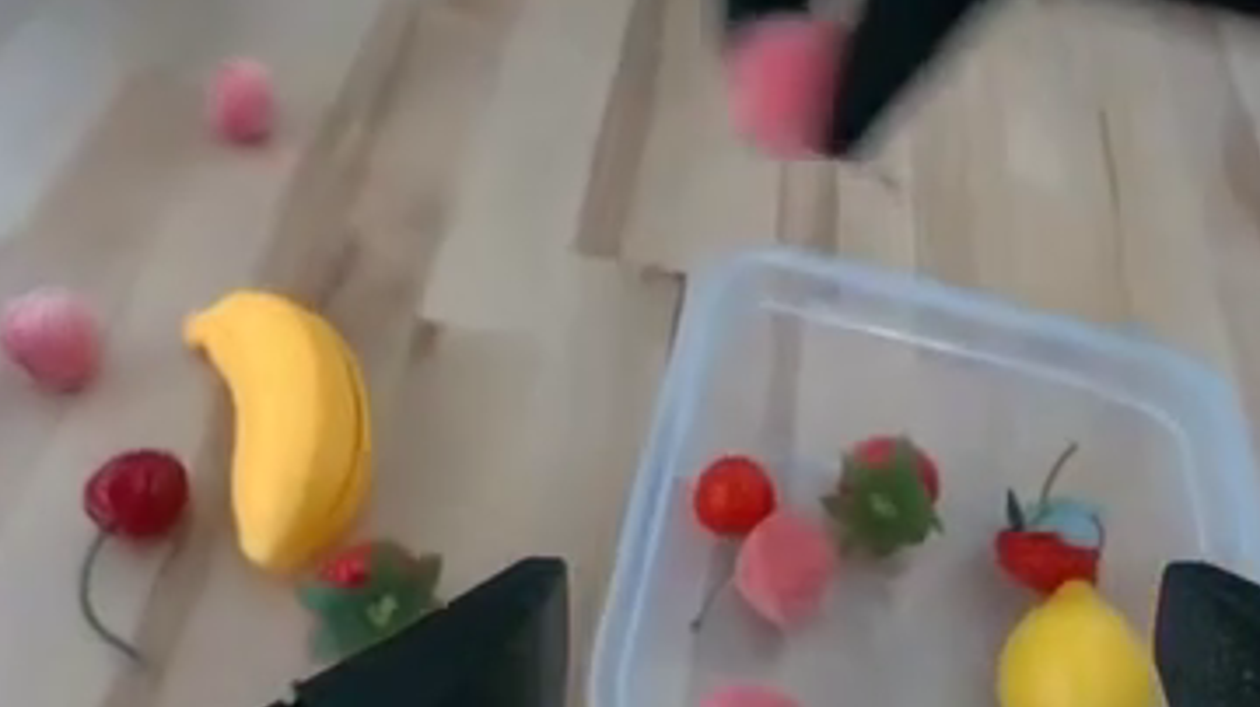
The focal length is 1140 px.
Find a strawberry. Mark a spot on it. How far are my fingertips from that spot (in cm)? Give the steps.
Where the fingertips would meet: at (871, 610), depth ≈ 11.0 cm
Strawberry: at (880, 502), depth ≈ 33.7 cm
Forward = object depth − fingertip depth = 33.7 − 11.0 = 22.7 cm
Right of the fingertips ≈ 2.4 cm
Down from the fingertips ≈ 0.8 cm
Distance = √(forward² + right² + down²) = √(22.7² + 2.4² + 0.8²) = 22.8 cm
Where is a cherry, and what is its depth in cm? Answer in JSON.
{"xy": [138, 491], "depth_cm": 30.2}
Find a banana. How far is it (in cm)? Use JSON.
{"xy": [292, 425], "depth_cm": 31.4}
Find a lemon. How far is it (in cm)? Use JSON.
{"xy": [1072, 684], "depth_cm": 30.5}
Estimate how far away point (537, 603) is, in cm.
9.4
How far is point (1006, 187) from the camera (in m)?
0.489
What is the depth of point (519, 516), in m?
0.345
